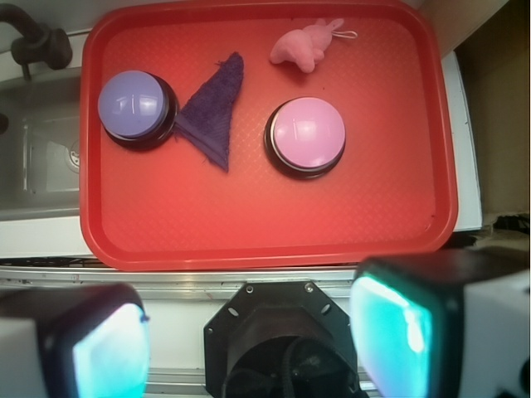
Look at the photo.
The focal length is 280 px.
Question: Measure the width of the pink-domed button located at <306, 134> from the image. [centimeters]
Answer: I'd say 7.6 cm.

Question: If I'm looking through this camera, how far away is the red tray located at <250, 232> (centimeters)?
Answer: 29.8 cm from the camera.

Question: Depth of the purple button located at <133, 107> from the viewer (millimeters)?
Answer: About 279 mm.

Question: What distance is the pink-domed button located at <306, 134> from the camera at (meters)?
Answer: I'd say 0.273 m.

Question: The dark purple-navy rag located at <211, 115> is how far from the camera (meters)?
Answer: The dark purple-navy rag located at <211, 115> sits about 0.291 m away.

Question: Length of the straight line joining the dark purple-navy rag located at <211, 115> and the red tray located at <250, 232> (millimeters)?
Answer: Roughly 132 mm.

